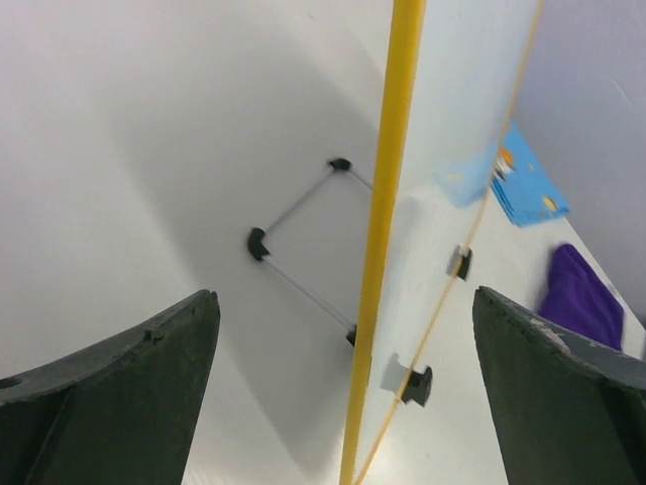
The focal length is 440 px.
the point at (362, 47) distance from viewpoint: 57.5 centimetres
larger camera distance the point at (101, 325) or the point at (526, 143): The point at (526, 143)
straight-line distance the point at (280, 371) to the point at (526, 143): 63.0 centimetres
the point at (52, 337) z distance from camera: 22.2 centimetres
the point at (406, 32) range from camera: 9.5 centimetres
the point at (362, 47)–the point at (406, 32) distance: 52.5 centimetres
farther from lens, the point at (630, 415) or the point at (280, 371): The point at (280, 371)
point-to-point distance the point at (52, 337)–the point at (101, 325): 2.2 centimetres
